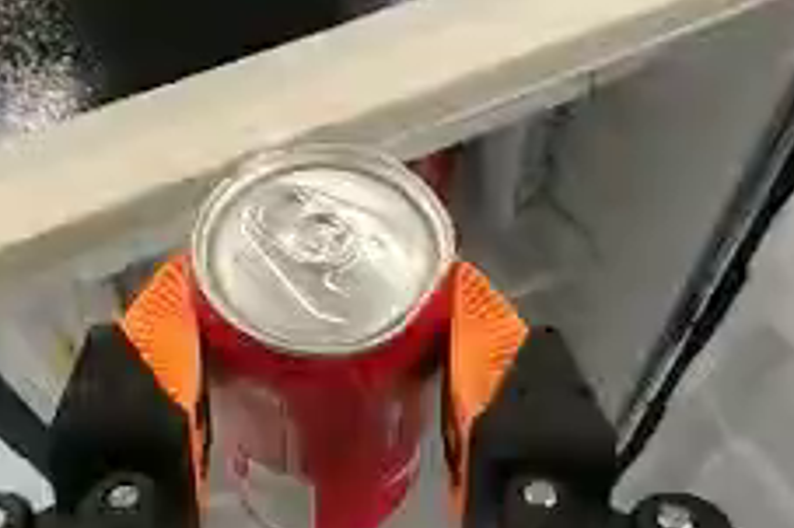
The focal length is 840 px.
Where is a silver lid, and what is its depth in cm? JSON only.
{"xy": [320, 246], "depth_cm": 17.0}
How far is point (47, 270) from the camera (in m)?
0.311
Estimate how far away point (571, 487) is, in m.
0.134
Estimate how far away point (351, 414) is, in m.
0.174
